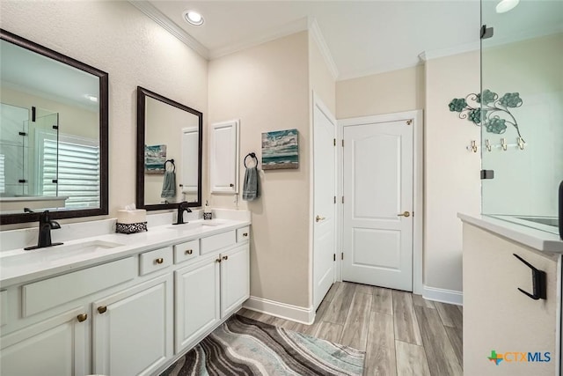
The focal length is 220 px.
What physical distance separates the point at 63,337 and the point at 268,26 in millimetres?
2578

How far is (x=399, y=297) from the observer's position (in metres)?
2.57

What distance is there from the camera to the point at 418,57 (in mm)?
2574

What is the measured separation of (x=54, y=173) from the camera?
4.51 ft

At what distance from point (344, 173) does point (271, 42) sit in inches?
68.7

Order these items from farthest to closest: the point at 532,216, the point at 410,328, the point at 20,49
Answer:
the point at 410,328 → the point at 20,49 → the point at 532,216

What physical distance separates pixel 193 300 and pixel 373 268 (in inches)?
87.0

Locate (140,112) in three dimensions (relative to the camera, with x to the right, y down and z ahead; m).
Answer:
(-1.15, -0.62, 1.82)

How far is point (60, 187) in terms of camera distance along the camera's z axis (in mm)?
1396

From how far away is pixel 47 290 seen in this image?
916 mm

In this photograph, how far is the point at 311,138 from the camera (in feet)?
6.81

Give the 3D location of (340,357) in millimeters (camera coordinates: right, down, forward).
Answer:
(429, 1220, 1611)

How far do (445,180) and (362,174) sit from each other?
88cm

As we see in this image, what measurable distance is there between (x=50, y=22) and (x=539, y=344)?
2.73 metres

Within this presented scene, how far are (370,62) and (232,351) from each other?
3.27 metres

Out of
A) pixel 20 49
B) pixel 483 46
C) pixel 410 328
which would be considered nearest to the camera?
pixel 20 49

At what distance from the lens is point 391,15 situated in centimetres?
195

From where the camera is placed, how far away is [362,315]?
2176 mm

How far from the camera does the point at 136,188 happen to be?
1807 millimetres

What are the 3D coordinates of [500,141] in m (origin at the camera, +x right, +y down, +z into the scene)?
(1.37, -0.29, 1.39)

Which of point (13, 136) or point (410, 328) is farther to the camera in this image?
point (410, 328)

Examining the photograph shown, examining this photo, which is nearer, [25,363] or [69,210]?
[25,363]
